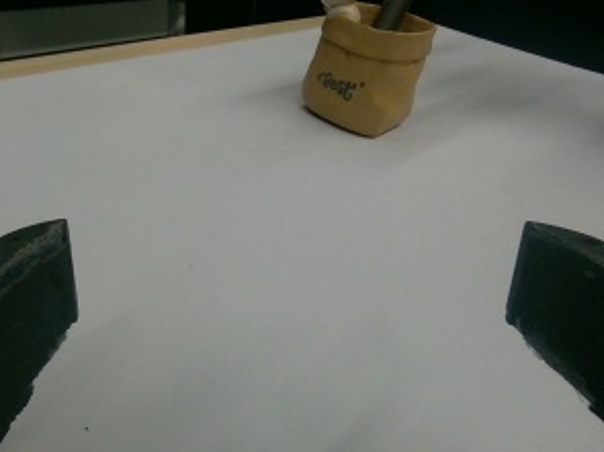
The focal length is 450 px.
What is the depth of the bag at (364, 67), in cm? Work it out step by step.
Actual size ~ 7.5 cm
Edge pixels: (315, 51), (414, 84)
Apparent size = sqrt((414 - 315)**2 + (84 - 51)**2) = 104 px
Distance from the camera = focal length * actual size / apparent size = 450 * 7.5 / 104 = 32.5 cm
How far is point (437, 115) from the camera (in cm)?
38.6
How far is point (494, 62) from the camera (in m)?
0.534
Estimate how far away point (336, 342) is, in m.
0.183
